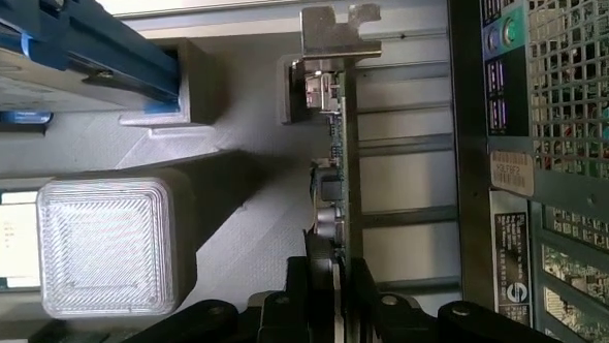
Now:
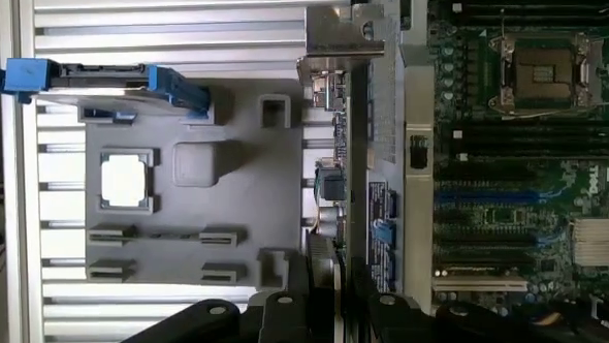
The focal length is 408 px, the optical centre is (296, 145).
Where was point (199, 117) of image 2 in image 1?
[165, 110]
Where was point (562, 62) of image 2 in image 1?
out of view
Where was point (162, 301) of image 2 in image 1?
out of view
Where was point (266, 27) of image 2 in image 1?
out of view
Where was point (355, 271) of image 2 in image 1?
on the gripper
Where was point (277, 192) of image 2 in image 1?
hidden
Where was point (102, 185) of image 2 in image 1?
out of view
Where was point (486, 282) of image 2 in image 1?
out of view
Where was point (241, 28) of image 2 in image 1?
out of view
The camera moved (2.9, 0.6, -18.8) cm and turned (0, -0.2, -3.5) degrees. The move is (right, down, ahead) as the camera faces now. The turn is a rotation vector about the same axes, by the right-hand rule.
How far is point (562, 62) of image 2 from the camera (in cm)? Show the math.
Same point in image 1: out of view, so can't triangulate
Depth by eye ≈ 37.6 cm
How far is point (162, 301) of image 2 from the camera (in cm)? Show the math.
Same point in image 1: out of view, so can't triangulate
Depth by eye ≈ 41.5 cm
